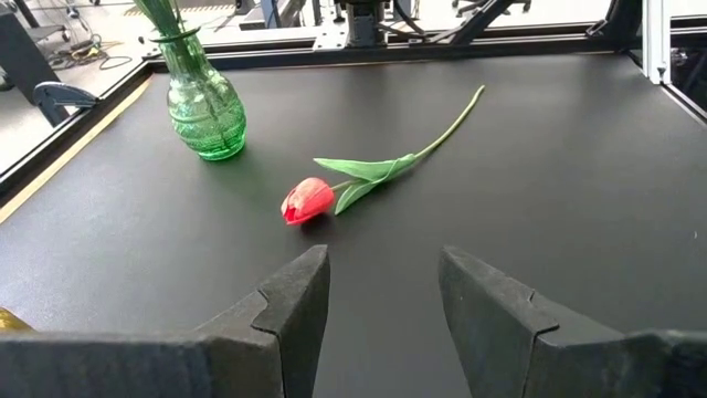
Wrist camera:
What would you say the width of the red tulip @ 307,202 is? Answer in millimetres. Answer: Just about 29 millimetres.
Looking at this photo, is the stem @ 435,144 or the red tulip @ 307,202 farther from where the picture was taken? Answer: The stem is deeper.
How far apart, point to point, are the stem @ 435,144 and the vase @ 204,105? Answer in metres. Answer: Looks like 0.238 metres.
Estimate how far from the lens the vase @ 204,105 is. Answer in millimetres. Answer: Looks like 358 millimetres.
